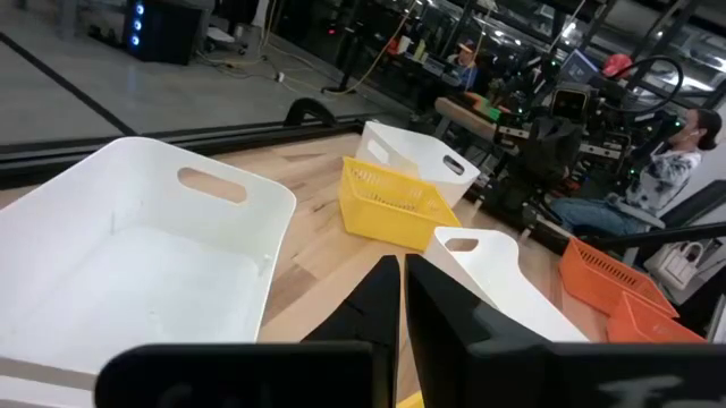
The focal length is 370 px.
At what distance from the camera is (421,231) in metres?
0.470

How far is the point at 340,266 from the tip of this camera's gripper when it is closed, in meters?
0.290

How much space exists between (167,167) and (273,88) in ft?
12.366

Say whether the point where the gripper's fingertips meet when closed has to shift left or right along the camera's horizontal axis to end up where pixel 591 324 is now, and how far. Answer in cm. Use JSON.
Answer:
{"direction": "right", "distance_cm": 32.0}

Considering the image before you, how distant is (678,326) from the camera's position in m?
0.522

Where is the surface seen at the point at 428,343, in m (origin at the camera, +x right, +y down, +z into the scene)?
(0.013, 0.029, 0.078)

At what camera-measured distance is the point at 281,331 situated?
0.946 ft

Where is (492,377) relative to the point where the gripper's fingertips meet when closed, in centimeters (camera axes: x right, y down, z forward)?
(0.6, 0.3, -6.2)

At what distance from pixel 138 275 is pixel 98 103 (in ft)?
7.830

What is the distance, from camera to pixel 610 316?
556mm

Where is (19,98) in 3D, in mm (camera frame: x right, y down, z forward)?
(-1758, -558, 1847)

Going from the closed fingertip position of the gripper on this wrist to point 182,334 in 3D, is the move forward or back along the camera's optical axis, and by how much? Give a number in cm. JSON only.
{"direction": "forward", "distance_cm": 14.0}

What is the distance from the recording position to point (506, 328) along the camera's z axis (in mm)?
63

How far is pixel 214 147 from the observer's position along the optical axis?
47.1cm

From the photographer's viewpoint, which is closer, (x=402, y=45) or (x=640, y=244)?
(x=640, y=244)

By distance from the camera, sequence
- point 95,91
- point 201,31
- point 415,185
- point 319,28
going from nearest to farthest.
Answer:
point 415,185 → point 95,91 → point 201,31 → point 319,28

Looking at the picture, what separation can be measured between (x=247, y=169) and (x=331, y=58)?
14.364 ft

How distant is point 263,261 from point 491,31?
4168 millimetres

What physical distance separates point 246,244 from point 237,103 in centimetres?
300.5

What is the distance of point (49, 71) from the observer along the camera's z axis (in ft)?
7.177

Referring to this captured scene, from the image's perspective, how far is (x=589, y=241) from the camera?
2.327 ft

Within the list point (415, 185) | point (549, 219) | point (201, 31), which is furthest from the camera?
point (201, 31)

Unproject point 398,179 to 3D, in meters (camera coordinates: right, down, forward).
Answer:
(0.047, -0.042, 0.542)

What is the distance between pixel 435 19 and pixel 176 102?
274.3 cm

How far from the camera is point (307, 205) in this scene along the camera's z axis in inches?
18.52

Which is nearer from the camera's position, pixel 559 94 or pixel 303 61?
pixel 559 94

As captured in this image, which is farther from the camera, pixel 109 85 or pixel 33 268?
pixel 109 85
